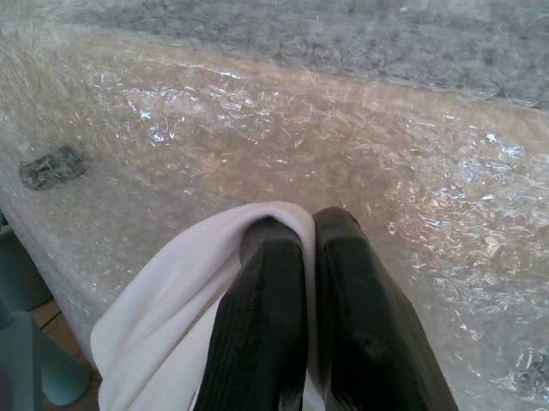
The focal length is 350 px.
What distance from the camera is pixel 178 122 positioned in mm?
128

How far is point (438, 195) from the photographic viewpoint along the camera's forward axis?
0.101 m

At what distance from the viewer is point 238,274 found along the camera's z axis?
0.234ft

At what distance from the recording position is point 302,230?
80 mm

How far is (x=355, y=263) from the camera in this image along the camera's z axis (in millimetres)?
66

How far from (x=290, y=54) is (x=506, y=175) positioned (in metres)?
0.071

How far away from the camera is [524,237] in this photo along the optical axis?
97 mm

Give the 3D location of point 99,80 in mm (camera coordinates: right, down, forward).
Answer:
(-69, -47, 136)

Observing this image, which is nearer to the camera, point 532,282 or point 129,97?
point 532,282

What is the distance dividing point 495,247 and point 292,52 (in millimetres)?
84

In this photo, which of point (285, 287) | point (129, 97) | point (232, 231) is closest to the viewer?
point (285, 287)

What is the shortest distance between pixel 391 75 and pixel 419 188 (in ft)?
0.110

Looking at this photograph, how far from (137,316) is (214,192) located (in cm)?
5.6

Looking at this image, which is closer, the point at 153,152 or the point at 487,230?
the point at 487,230

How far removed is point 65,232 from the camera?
0.646 feet

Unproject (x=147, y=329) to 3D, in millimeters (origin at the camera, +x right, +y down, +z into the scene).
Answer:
(-47, 47, 127)

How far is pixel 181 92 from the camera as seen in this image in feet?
0.405

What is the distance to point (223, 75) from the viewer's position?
0.373 feet

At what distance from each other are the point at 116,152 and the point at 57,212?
7.2 cm

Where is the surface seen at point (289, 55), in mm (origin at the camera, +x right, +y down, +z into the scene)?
(4, -46, 109)

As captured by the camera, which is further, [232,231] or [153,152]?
[153,152]

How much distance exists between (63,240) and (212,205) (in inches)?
4.64

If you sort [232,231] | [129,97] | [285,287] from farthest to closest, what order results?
[129,97]
[232,231]
[285,287]
